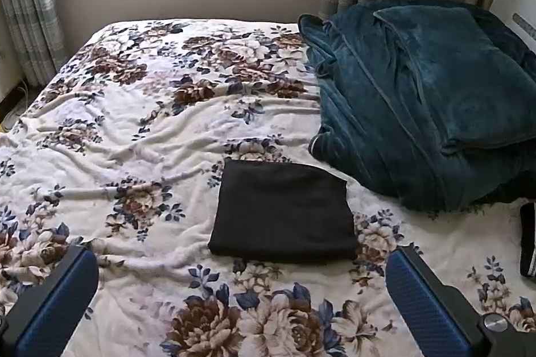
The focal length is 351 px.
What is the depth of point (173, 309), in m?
0.614
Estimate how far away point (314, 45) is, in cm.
123.5
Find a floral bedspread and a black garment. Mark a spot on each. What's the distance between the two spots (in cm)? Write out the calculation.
Floral bedspread: at (136, 124), depth ≈ 100.9 cm
Black garment: at (284, 213), depth ≈ 75.3 cm
Gap across the image ≈ 45.5 cm
Depth gap = 100.9 - 75.3 = 25.6 cm
Total distance = √(gap across the image² + depth gap²) = √(45.5² + 25.6²) = 52.2 cm
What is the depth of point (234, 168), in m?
0.848
